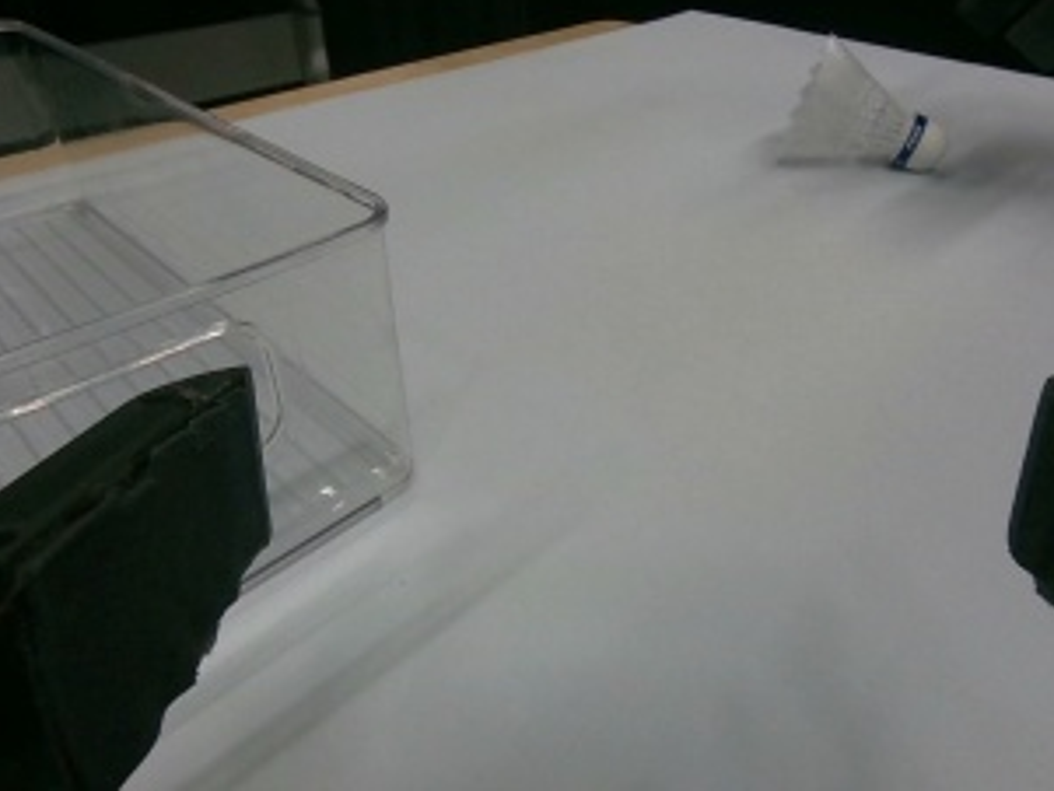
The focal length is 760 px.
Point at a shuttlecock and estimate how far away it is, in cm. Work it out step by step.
Position in the image: (856, 117)
Opposite edges: (800, 95), (935, 163)
Size in pixels = √((935 - 800)² + (163 - 95)²) = 151 px
Physical size ≈ 7.6 cm
Depth = focal length · physical size / size in pixels = 760 · 7.6 / 151 = 38.3 cm
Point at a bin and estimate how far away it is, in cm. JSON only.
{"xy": [89, 341], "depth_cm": 12.3}
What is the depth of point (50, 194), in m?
0.343
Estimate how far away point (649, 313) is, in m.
0.277
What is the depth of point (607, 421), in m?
0.229
